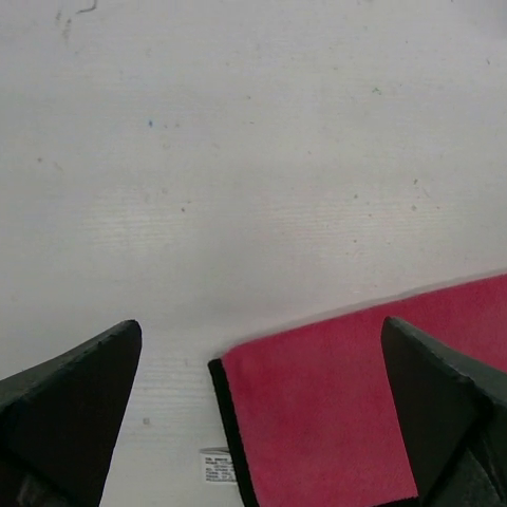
### Estimate the distance between the camera and the red cloth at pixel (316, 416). I need it in millimetres.
269

### Sideways distance, fingertips to the red cloth? I need it in millimetres.
right: 29

### My fingers vs the small white label: how far apart, left to right? I need it in millimetres.
left: 37

